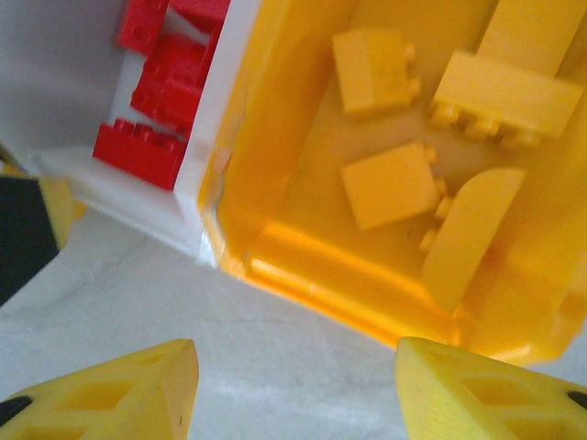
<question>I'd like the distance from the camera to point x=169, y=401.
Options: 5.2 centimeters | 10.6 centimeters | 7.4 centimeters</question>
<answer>7.4 centimeters</answer>
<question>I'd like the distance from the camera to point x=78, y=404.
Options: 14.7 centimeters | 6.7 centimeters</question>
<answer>6.7 centimeters</answer>
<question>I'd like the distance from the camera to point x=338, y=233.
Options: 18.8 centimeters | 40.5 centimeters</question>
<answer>18.8 centimeters</answer>
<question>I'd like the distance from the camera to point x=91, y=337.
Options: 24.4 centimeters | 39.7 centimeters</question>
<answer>24.4 centimeters</answer>
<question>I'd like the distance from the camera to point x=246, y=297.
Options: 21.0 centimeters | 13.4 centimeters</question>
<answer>21.0 centimeters</answer>
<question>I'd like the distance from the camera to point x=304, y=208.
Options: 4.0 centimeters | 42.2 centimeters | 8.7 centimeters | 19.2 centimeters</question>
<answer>19.2 centimeters</answer>
